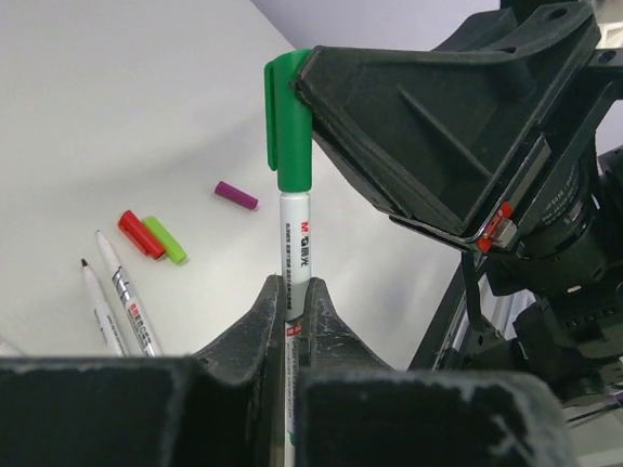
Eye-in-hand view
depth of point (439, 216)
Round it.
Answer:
15 centimetres.
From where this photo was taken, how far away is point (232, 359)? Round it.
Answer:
8 centimetres.
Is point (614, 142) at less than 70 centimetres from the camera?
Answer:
Yep.
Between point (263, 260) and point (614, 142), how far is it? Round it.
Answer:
49 centimetres.
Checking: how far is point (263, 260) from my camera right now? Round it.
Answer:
38 centimetres.
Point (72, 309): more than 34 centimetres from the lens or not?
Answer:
Nope.
